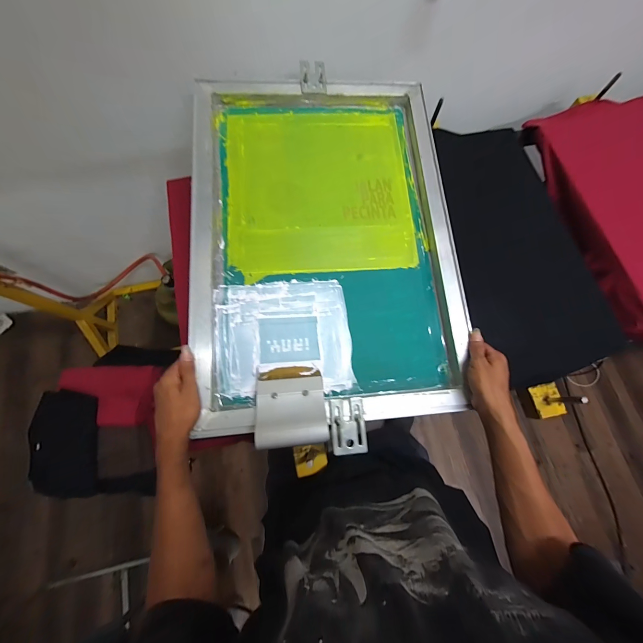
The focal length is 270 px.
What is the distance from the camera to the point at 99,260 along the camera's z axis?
4.585 feet

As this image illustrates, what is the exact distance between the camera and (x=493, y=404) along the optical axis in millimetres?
394

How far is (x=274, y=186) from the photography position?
1.769 ft

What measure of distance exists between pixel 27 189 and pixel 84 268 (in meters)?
0.377

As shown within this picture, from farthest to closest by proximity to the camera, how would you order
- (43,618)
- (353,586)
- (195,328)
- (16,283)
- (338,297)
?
(43,618) > (16,283) > (338,297) > (195,328) > (353,586)

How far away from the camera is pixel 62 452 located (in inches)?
25.94

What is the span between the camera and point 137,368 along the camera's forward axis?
728mm

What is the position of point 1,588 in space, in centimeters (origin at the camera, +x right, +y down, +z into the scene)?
(-125.9, 105.0, 108.0)

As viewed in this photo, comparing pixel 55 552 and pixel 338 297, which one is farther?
pixel 55 552

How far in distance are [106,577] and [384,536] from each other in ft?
5.004

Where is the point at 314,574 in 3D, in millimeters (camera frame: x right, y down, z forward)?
(-7, 238, 258)

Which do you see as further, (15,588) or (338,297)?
(15,588)

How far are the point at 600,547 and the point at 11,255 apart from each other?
2.806 m

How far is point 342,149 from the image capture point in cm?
56.2

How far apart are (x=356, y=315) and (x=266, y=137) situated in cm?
41.0

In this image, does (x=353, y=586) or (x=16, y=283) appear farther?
(x=16, y=283)

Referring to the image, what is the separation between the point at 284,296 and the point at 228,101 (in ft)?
1.423

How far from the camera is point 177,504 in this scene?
33.5 centimetres

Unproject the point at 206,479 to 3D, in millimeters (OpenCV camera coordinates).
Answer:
(-502, 685, 1194)

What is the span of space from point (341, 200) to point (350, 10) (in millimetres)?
432

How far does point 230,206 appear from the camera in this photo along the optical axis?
520 millimetres

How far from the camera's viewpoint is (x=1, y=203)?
3.502 ft

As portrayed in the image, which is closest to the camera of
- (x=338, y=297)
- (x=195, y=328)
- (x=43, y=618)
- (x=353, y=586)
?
(x=353, y=586)
